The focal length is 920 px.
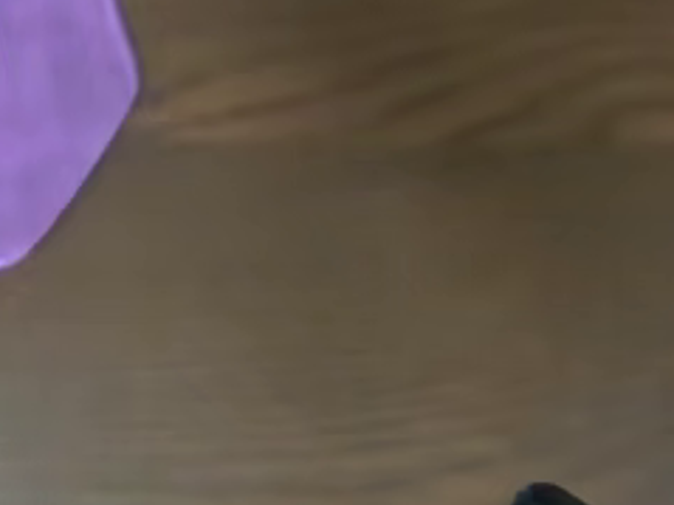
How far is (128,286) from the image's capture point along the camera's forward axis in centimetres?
41.3

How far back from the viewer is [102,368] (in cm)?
40.2

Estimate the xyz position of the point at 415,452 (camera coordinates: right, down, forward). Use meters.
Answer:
(0.033, 0.090, 0.429)

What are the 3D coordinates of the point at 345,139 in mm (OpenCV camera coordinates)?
(3, -55, 454)

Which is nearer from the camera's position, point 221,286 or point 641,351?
point 221,286

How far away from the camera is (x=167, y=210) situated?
425 millimetres

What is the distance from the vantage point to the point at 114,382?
40.2 cm

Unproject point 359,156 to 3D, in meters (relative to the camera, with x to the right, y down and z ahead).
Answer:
(0.009, -0.047, 0.454)

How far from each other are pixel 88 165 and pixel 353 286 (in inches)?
5.40

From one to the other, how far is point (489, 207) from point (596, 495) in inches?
5.48

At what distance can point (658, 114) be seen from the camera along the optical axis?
496 millimetres

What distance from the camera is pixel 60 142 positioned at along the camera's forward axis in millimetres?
419

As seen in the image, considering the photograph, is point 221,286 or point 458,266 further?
point 458,266

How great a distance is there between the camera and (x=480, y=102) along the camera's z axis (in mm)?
475

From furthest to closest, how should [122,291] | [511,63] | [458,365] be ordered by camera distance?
[511,63], [458,365], [122,291]

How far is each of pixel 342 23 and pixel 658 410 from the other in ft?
0.78

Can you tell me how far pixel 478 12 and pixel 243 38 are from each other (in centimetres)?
12.3

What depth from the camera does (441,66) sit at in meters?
0.47

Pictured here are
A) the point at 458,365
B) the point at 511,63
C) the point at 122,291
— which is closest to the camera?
the point at 122,291

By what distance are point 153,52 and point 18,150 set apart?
0.08 metres

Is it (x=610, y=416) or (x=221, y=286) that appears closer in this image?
(x=221, y=286)

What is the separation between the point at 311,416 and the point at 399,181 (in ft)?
0.40

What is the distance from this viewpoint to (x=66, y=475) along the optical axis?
0.39 meters
